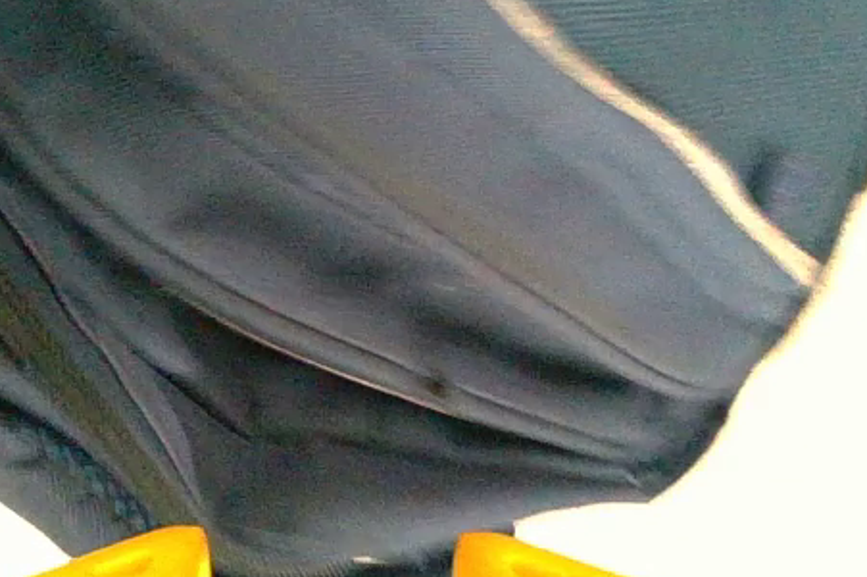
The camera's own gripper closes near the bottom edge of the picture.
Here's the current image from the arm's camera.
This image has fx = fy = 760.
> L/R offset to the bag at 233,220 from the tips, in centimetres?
Left 1.8 centimetres
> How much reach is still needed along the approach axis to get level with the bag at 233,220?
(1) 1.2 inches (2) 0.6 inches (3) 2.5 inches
(3)
